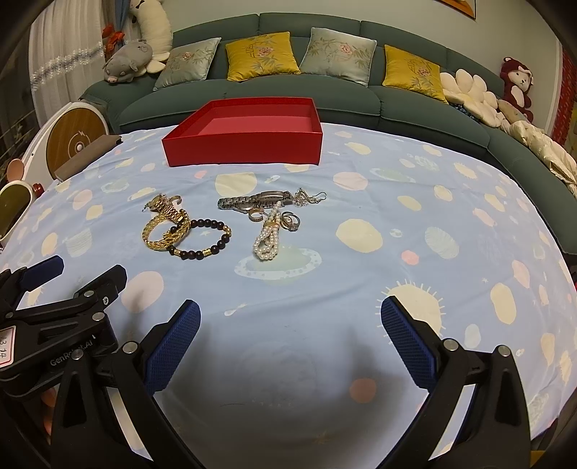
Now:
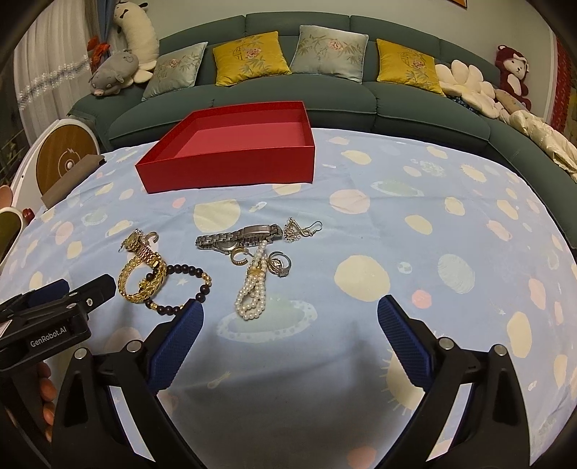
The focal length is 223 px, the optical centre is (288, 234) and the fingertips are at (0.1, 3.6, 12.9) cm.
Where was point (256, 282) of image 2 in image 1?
[271, 231]
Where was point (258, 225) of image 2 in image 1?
[273, 191]
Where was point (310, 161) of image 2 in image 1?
[317, 148]
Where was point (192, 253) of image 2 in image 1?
[213, 212]
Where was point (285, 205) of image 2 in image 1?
[295, 179]
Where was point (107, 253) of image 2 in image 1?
[130, 213]
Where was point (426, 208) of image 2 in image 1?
[417, 192]
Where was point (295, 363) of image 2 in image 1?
[302, 296]
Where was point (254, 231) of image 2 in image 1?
[270, 195]
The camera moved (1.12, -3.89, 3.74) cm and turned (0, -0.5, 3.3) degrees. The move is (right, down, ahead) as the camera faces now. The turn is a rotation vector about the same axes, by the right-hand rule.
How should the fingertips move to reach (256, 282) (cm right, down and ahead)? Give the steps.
Match in image 1: (271, 231)
Lens distortion: small
With the camera's turn undone = (271, 231) rotated by (0, 0.5, -3.3) degrees = (273, 232)
Shift in y = 232 - 282 = -50 px
Pixels from centre = 232 - 234 = -2 px
Depth = (focal length × move down - pixels from centre × move ahead) / shift = (223 × (-3.89) - (-2) × 3.74) / (-50) = (-867.47 - (-7.48)) / (-50) = -859.99 / (-50) = 17.2 cm
Right of the camera ≈ -2.6 cm
Down from the camera ≈ 3.8 cm
From the fingertips = (right, down, depth) - fingertips = (-2.6, 3.8, 17.2) - (0.1, 3.6, 12.9) = (-2.7, 0.2, 4.3) cm
Is that point where the fingertips would close? no
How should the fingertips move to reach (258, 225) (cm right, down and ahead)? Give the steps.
Match in image 1: (273, 191)
Lens distortion: small
With the camera's turn undone = (273, 191) rotated by (0, 0.5, -3.3) degrees = (273, 192)
Shift in y = 192 - 225 = -33 px
Pixels from centre = 192 - 234 = -42 px
Depth = (focal length × move down - pixels from centre × move ahead) / shift = (223 × (-3.89) - (-42) × 3.74) / (-33) = (-867.47 - (-157.08)) / (-33) = -710.39 / (-33) = 21.5 cm
Right of the camera = (x - centre x) × depth / focal length = (258 - 288) × 21.5 / 223 = -2.9 cm
Down from the camera = (y - centre y) × depth / focal length = (225 - 234) × 21.5 / 223 = -0.9 cm
From the fingertips = (right, down, depth) - fingertips = (-2.9, -0.9, 21.5) - (0.1, 3.6, 12.9) = (-3.0, -4.5, 8.6) cm
Is that point where the fingertips would close? no
